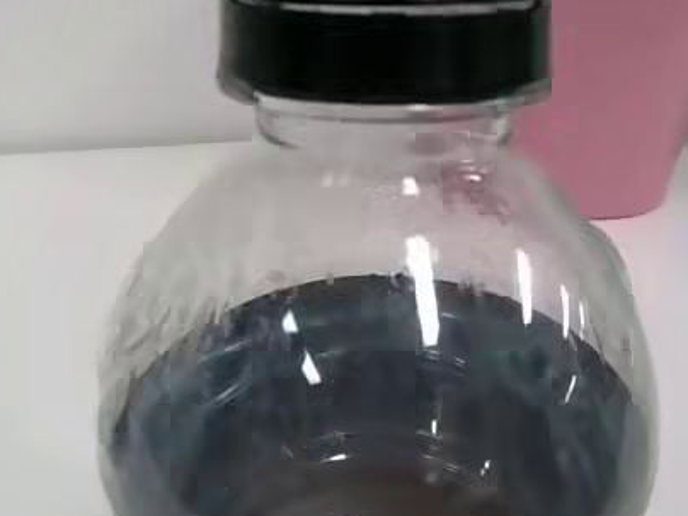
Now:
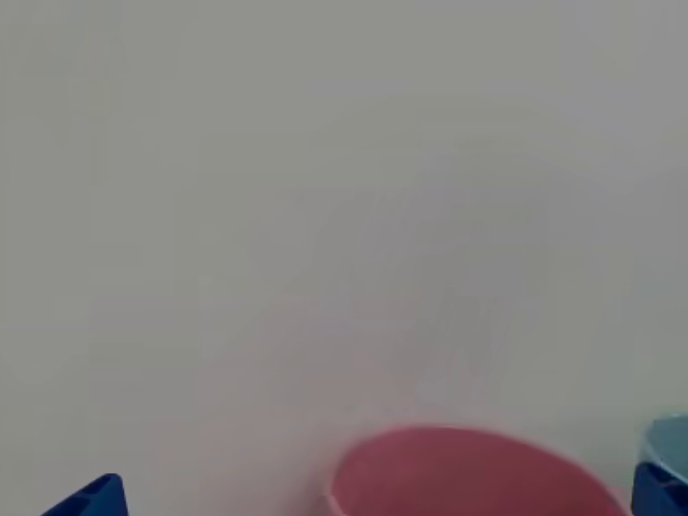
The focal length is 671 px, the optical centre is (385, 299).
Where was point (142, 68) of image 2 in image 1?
out of view
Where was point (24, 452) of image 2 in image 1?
out of view
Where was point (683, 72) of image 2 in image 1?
out of view
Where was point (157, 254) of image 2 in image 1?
out of view
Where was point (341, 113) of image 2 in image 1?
out of view
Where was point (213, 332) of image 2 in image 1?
out of view
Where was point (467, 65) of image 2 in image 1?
out of view
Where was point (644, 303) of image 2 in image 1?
out of view
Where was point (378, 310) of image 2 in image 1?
out of view
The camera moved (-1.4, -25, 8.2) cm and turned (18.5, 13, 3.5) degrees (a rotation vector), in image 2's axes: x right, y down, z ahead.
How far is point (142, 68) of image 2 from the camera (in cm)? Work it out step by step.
Match in image 1: out of view, so can't triangulate
Estimated depth ≈ 30.2 cm
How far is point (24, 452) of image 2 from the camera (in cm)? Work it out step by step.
Match in image 1: out of view, so can't triangulate
Estimated depth ≈ 31.7 cm
